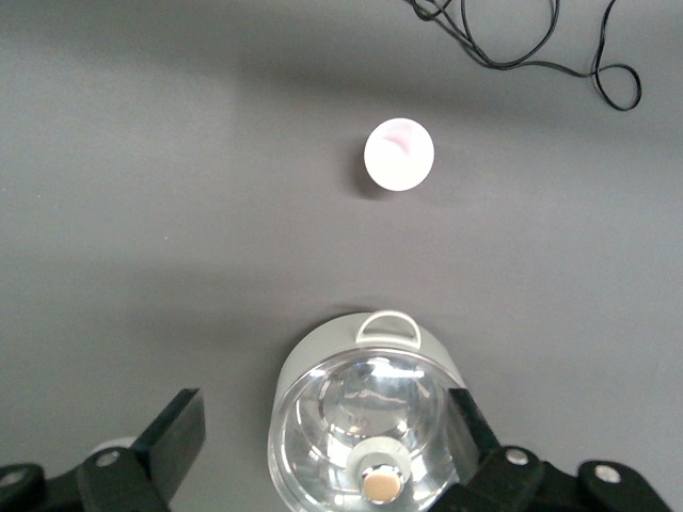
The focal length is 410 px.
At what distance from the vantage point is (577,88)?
1.735 ft

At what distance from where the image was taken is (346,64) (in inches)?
20.13

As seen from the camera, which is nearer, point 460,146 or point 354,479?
point 354,479

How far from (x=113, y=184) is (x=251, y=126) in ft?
0.63

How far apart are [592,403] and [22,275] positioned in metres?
0.82

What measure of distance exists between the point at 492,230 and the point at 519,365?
202 millimetres

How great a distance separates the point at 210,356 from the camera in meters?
0.57

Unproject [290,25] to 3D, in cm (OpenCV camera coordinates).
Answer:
(-6.6, -28.4, 50.0)

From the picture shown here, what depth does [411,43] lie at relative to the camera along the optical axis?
51.0cm

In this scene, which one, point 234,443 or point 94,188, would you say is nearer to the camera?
point 94,188

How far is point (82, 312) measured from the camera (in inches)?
21.64

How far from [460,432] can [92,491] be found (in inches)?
3.98

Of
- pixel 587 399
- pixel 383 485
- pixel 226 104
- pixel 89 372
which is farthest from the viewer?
pixel 587 399

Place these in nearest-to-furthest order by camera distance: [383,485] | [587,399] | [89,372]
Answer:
[383,485], [89,372], [587,399]

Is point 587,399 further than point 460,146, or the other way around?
point 587,399

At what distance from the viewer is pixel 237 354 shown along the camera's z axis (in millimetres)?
570

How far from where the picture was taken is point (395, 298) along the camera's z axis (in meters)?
0.57

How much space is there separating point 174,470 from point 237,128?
46.0cm

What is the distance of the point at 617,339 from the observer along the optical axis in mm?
591

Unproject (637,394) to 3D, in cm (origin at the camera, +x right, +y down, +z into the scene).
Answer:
(43.6, 20.3, 60.8)

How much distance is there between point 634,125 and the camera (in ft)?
1.77

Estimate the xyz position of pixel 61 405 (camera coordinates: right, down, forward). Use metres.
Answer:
(-0.396, 0.207, 0.571)

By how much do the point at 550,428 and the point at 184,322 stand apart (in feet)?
1.82
